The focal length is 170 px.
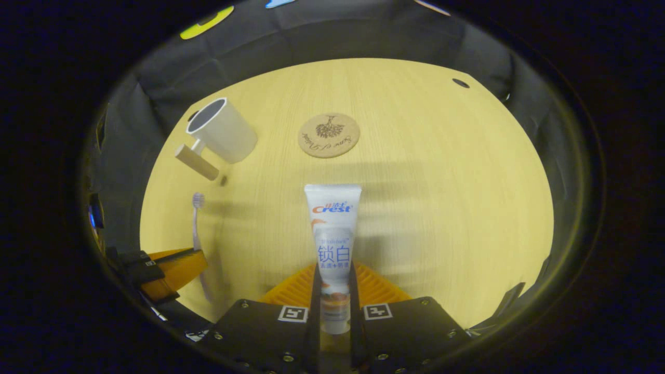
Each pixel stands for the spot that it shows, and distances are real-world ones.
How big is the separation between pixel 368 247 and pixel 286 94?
13.49 inches

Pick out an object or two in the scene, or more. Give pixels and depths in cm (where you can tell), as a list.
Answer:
- round cork coaster (329, 135): 21.5 cm
- cup (222, 130): 16.1 cm
- white toothpaste tube (333, 228): 11.2 cm
- toothbrush (196, 223)

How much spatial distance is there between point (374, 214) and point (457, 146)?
171 mm

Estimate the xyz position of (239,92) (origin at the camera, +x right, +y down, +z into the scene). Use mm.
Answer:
(-267, -322, 335)

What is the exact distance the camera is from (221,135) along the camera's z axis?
0.540ft

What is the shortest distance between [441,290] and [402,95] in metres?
0.340

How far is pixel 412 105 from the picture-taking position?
0.729 feet

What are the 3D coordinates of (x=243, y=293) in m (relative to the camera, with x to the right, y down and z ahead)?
(-0.116, 0.149, 0.154)

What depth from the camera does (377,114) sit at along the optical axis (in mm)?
222

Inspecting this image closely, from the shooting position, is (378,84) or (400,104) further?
(378,84)

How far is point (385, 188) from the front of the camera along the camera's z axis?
180 millimetres

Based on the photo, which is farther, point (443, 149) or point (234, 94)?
point (234, 94)

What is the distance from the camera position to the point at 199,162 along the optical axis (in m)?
0.152

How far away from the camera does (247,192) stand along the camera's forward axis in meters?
0.203

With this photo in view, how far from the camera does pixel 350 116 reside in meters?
0.227

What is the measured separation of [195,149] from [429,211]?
0.288m

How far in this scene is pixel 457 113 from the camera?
0.205 meters

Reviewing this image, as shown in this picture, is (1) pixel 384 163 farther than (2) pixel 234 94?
No
